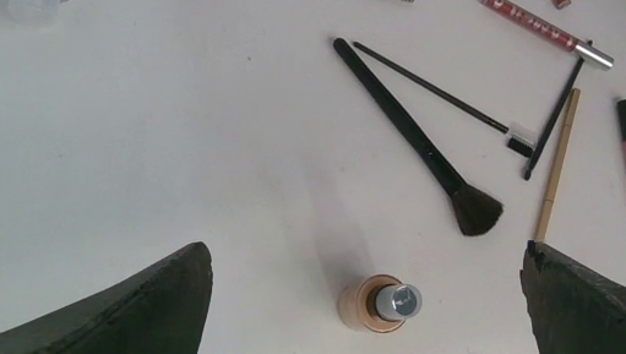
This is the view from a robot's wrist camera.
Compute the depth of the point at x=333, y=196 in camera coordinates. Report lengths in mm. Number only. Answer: 392
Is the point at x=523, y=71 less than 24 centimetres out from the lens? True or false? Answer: False.
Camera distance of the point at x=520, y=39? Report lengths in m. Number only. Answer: 0.46
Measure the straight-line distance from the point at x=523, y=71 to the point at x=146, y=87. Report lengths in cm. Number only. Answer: 31
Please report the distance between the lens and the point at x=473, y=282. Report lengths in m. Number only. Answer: 0.39
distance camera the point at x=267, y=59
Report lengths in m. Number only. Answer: 0.41
